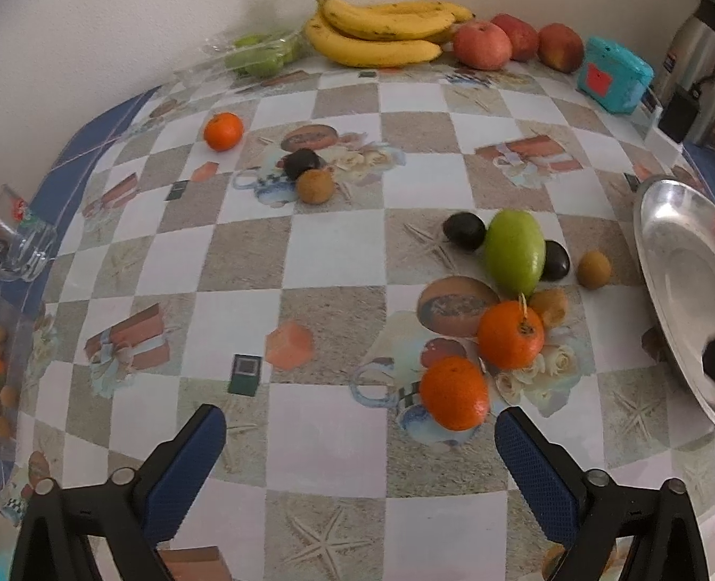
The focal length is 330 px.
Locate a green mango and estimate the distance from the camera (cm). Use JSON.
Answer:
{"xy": [515, 252], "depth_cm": 16.5}

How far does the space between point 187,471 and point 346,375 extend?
0.113 m

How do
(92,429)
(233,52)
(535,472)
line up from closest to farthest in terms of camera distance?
(535,472)
(92,429)
(233,52)

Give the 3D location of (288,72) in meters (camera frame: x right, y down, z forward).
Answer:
(-0.089, -0.287, 0.352)

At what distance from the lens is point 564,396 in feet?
0.511

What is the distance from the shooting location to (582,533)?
42mm

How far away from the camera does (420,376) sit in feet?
0.564

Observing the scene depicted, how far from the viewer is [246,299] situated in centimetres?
20.6

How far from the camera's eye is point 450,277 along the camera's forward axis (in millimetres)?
198

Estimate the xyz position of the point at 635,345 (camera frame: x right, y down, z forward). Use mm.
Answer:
(189, 34, 161)

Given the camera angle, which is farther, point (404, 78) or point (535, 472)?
point (404, 78)

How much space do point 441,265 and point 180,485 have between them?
182 millimetres

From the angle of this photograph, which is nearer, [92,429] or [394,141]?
[92,429]

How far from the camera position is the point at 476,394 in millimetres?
136

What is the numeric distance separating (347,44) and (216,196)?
244mm

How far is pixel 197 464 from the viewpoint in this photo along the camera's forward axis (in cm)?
7.8

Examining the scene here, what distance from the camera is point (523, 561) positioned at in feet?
0.375

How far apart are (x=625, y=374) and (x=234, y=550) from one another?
0.264 metres
